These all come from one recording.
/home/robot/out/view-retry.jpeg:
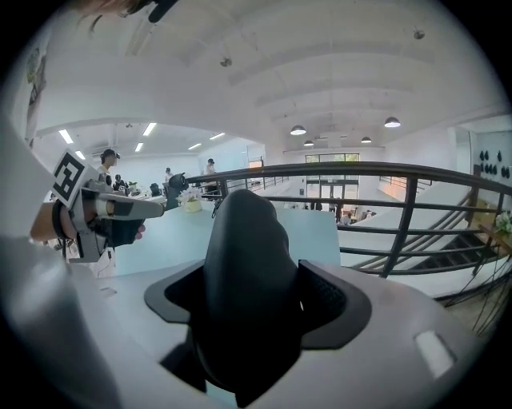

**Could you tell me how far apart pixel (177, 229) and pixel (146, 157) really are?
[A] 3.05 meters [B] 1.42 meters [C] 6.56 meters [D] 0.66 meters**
C

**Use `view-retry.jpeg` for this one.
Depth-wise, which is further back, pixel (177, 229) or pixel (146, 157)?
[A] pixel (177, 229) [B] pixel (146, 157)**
B

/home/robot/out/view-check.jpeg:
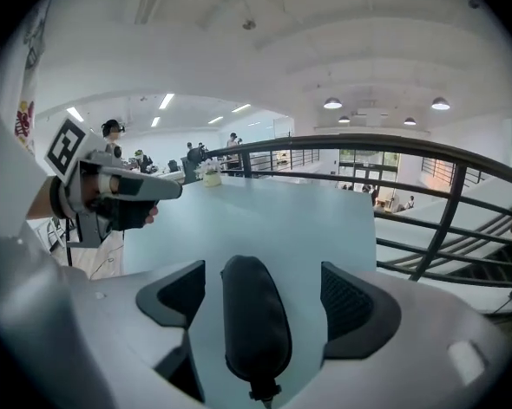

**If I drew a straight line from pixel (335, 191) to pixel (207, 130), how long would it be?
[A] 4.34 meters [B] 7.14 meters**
B

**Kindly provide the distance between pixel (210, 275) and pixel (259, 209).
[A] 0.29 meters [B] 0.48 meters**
A

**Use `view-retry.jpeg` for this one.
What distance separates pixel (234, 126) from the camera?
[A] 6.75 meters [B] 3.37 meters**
B

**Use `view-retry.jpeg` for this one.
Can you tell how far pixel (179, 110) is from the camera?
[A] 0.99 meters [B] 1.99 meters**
B

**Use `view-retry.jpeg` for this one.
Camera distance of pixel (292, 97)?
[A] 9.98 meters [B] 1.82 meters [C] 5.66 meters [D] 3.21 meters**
D

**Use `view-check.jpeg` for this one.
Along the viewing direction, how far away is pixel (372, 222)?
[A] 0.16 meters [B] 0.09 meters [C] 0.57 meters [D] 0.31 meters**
D

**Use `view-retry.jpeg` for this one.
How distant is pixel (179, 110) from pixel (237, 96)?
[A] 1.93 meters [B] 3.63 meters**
A

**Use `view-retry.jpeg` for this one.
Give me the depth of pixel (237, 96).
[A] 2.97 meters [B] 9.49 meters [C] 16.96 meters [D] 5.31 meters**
A

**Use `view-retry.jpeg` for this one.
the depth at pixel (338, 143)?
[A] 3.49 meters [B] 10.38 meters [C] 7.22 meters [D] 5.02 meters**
D

